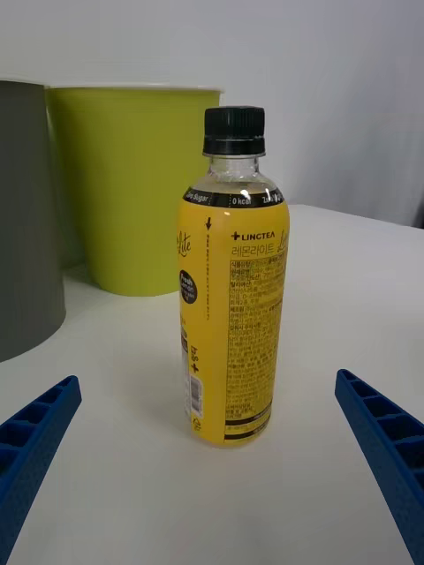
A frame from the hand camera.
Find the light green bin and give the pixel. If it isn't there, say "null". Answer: (132, 182)
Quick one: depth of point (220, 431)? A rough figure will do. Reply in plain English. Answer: Roughly 0.23 m.
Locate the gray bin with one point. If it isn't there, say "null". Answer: (22, 220)
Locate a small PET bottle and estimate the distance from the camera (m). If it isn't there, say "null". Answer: (231, 290), 0.18 m
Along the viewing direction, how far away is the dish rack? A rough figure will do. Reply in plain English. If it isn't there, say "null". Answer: null
